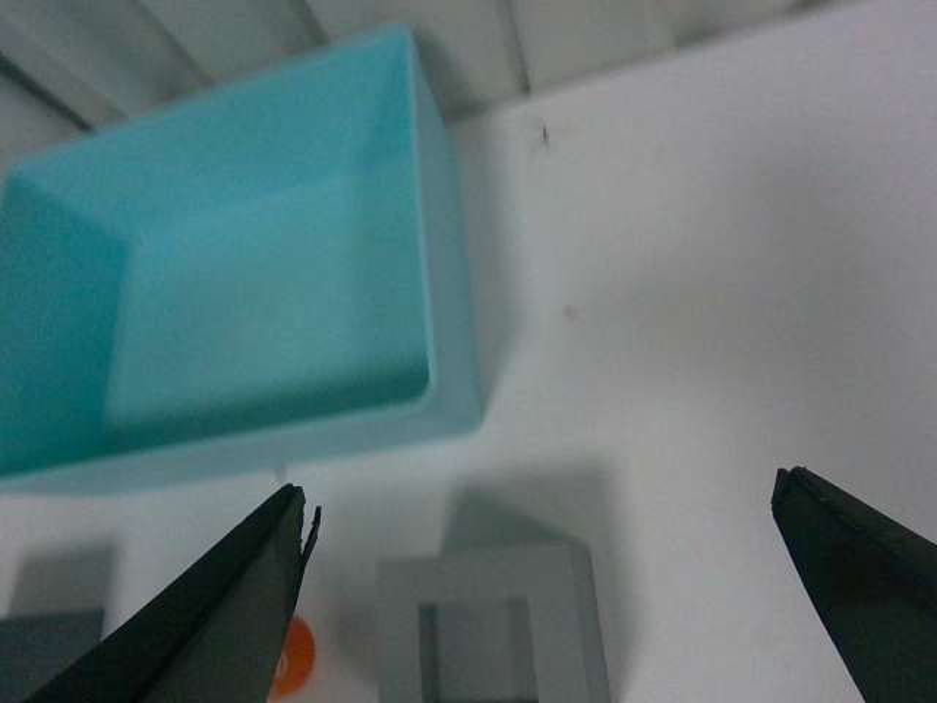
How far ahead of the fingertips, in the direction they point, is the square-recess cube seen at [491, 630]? 0.087 m
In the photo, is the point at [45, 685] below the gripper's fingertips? yes
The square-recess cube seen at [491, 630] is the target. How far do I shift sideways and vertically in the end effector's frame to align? right by 0.001 m, then down by 0.164 m
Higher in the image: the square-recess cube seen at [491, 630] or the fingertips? the fingertips
